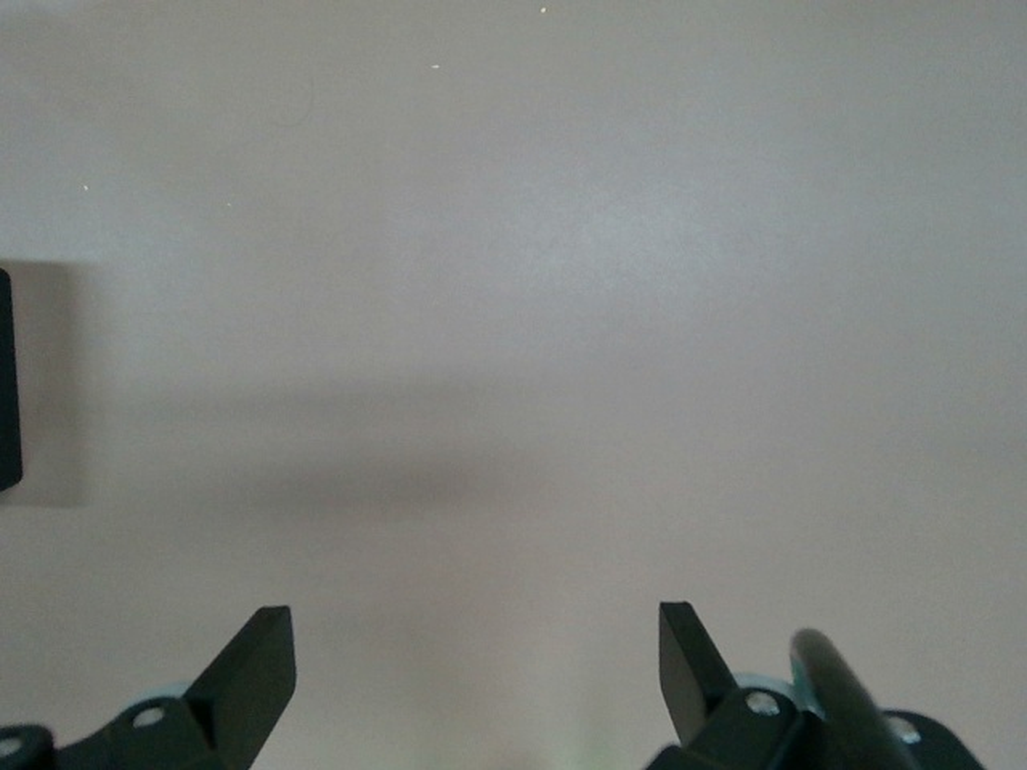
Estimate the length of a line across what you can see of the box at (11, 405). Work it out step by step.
Physical size ≈ 20.2 cm
Edge pixels: (11, 287), (11, 486)
Size in pixels = 486 − 287 = 199 px
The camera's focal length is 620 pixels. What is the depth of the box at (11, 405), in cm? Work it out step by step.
Depth = focal length × physical size / size in pixels = 620 × 20.2 / 199 = 62.9 cm
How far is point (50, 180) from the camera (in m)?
0.600
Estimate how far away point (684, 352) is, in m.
0.624
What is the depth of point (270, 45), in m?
0.583
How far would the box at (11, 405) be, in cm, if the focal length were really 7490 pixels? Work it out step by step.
Depth = focal length × physical size / size in pixels = 7490 × 20.2 / 199 = 760.3 cm
